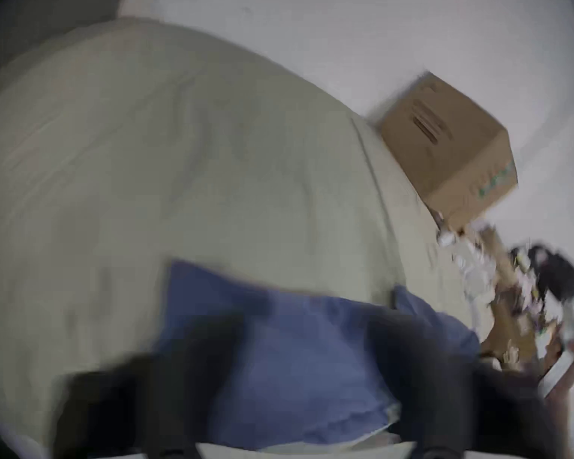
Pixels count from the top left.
> Looking at this photo, what's the depth of the spot at 185,203?
1) 40 centimetres
2) 84 centimetres
3) 20 centimetres
3)
> depth of the spot at 424,294
1) 77 centimetres
2) 36 centimetres
2)
> Tell me whether the spot at 197,79 is closer to the camera than the spot at 235,52.
1) No
2) Yes
2)
